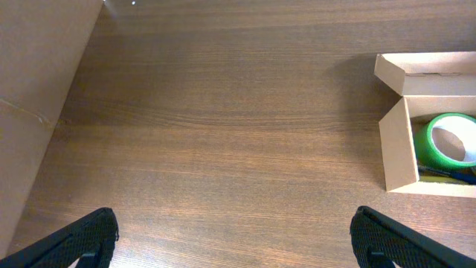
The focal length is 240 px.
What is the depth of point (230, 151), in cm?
49.1
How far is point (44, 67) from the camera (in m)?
0.561
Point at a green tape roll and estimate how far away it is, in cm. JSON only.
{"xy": [457, 123], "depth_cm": 40.6}
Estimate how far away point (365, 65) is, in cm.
51.1
